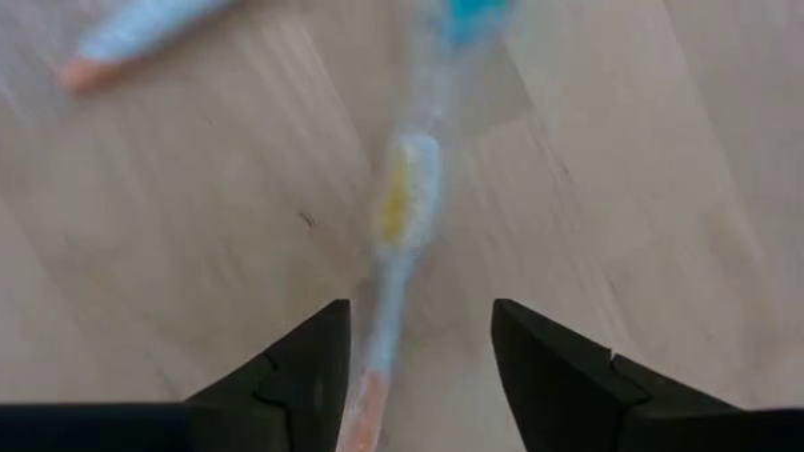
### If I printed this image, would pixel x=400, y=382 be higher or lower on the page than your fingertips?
Lower.

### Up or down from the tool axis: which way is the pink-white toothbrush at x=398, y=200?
Up.

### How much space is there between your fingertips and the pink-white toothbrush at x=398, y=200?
About 3.2 cm.

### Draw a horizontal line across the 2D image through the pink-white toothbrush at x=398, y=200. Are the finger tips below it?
Yes.

